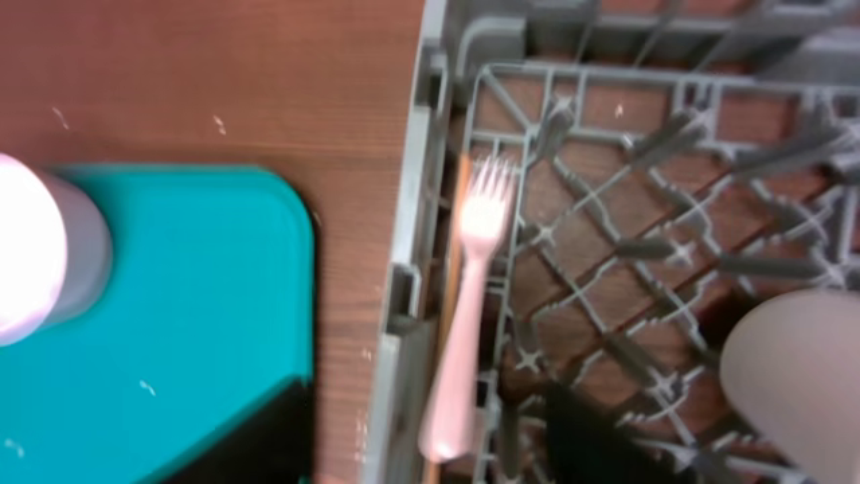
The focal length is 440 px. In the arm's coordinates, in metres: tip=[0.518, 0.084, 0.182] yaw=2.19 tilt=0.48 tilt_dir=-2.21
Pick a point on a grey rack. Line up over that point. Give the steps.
Grey rack: pixel (789, 45)
Going straight down, the gripper lands at: (470, 311)
Error right in the picture ≈ 0.148 m
Error up in the picture ≈ 0.128 m
Picture right, in the arm's axes = (cos(yaw), sin(yaw)) = (cos(2.19), sin(2.19)) = (-0.580, 0.814)
Picture up, in the arm's axes = (-sin(yaw), cos(yaw)) = (-0.814, -0.580)
Move = error right × picture right + error up × picture up = 0.148 × (-0.580, 0.814) + 0.128 × (-0.814, -0.580) = (-0.190, 0.046) m
Target = tip + move = (0.518, 0.084) + (-0.190, 0.046) = (0.328, 0.130) m
Distance to move = √((-0.190)² + 0.046²) = 0.195 m
Lined up before the move (within 0.02 m)? 0.195 ≥ 0.02, so no
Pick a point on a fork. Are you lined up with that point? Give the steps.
Fork: pixel (449, 412)
Going straight down, the gripper lands at: (470, 311)
Error right in the picture ≈ -0.010 m
Error up in the picture ≈ -0.054 m
Picture right, in the arm's axes = (cos(yaw), sin(yaw)) = (cos(2.19), sin(2.19)) = (-0.580, 0.814)
Picture up, in the arm's axes = (-sin(yaw), cos(yaw)) = (-0.814, -0.580)
Move = error right × picture right + error up × picture up = -0.010 × (-0.580, 0.814) + (-0.054) × (-0.814, -0.580) = (0.050, 0.023) m
Target = tip + move = (0.518, 0.084) + (0.050, 0.023) = (0.568, 0.107) m
Distance to move = √(0.050² + 0.023²) = 0.055 m
Lined up (within 0.02 m)? 0.055 ≥ 0.02, so no
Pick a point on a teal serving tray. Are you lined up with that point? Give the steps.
Teal serving tray: pixel (136, 381)
Going straight down, the gripper lands at: (470, 311)
Error right in the picture ≈ -0.248 m
Error up in the picture ≈ -0.064 m
Picture right, in the arm's axes = (cos(yaw), sin(yaw)) = (cos(2.19), sin(2.19)) = (-0.580, 0.814)
Picture up, in the arm's axes = (-sin(yaw), cos(yaw)) = (-0.814, -0.580)
Move = error right × picture right + error up × picture up = -0.248 × (-0.580, 0.814) + (-0.064) × (-0.814, -0.580) = (0.196, -0.165) m
Target = tip + move = (0.518, 0.084) + (0.196, -0.165) = (0.714, -0.081) m
Distance to move = √(0.196² + (-0.165)²) = 0.256 m
Lined up (within 0.02 m)? 0.256 ≥ 0.02, so no
